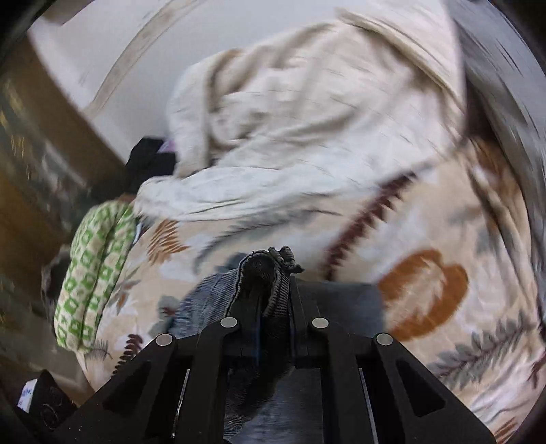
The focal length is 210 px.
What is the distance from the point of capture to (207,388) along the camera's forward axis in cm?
4.4

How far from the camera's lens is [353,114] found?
0.285 metres

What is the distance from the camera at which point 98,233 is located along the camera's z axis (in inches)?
16.53

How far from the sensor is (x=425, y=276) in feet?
0.624

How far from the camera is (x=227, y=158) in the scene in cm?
42.4

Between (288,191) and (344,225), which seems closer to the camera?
(344,225)

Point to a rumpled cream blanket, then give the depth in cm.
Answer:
(307, 120), 32.2 cm

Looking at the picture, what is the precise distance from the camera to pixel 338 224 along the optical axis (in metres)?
0.281

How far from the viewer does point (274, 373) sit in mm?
86

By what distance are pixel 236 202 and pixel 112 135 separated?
117.1cm

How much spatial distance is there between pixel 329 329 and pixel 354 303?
11.6cm

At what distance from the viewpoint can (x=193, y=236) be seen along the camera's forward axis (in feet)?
1.346

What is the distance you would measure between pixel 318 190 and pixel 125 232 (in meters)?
0.534

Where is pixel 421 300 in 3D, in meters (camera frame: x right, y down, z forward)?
(0.167, 0.080, 0.179)

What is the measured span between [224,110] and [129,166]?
59.8 cm

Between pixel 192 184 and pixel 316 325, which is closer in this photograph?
pixel 316 325

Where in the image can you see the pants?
[262, 273]

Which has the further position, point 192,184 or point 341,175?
point 192,184

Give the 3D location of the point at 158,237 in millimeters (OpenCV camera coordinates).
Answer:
(-281, 23, 467)
